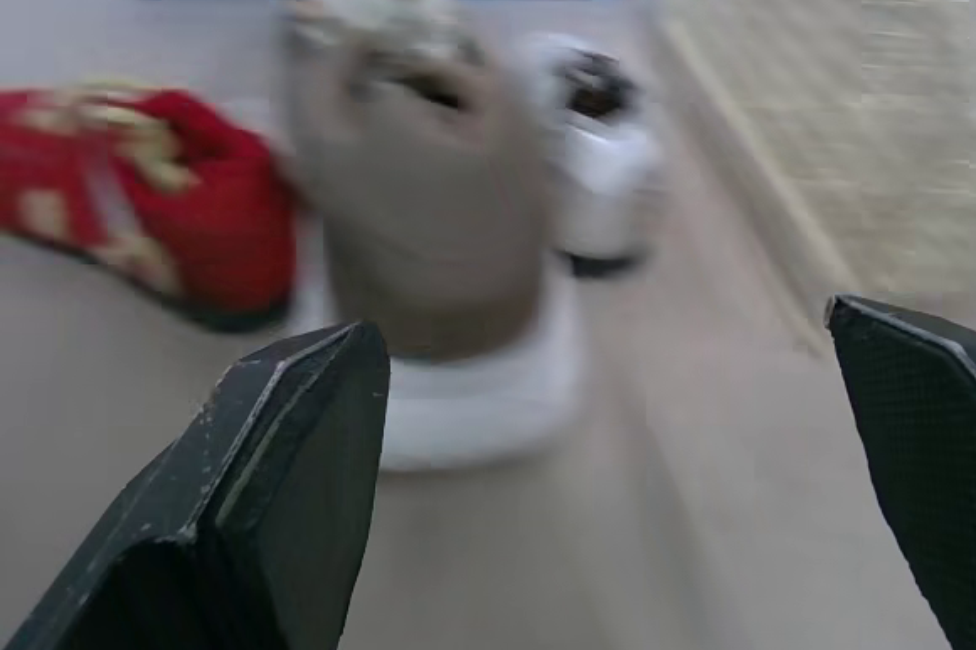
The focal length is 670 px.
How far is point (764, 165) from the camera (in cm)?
29.8
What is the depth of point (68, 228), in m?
0.21
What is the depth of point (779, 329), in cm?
24.1
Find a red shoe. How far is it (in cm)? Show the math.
Location: (140, 182)
Edges: (147, 91), (147, 292)
Size in the image = 292 - 91 = 201 px
Physical size ≈ 6.3 cm
Depth = focal length · physical size / size in the image = 670 · 6.3 / 201 = 21.0 cm
